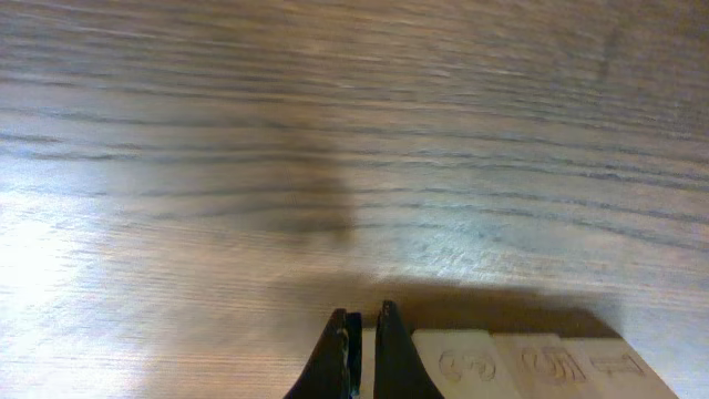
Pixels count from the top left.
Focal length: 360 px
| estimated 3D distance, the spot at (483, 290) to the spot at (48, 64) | 13.5 cm |
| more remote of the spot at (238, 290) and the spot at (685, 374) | The spot at (685, 374) |
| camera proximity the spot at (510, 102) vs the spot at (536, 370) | The spot at (510, 102) |
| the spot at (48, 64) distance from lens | 7.9 cm |
